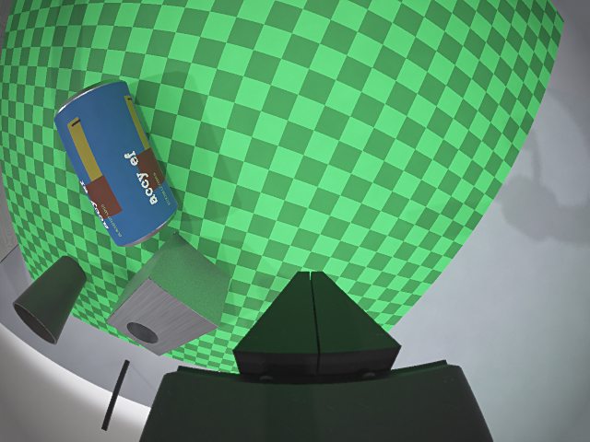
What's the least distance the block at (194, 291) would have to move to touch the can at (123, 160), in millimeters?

28 mm.

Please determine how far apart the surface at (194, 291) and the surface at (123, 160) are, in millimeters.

128 mm.

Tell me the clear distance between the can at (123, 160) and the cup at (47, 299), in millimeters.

159 mm.

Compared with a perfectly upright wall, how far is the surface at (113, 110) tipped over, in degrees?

24 deg.

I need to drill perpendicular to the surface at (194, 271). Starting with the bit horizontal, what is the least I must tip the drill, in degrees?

0 deg.

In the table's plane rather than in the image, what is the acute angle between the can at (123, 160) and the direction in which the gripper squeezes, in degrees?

75 deg.

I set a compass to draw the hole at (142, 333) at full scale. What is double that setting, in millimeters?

39 mm.

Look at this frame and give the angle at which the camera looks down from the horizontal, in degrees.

59 deg.

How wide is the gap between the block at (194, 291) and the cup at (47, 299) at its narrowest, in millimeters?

76 mm.

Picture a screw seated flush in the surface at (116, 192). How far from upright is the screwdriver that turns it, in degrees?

26 deg.

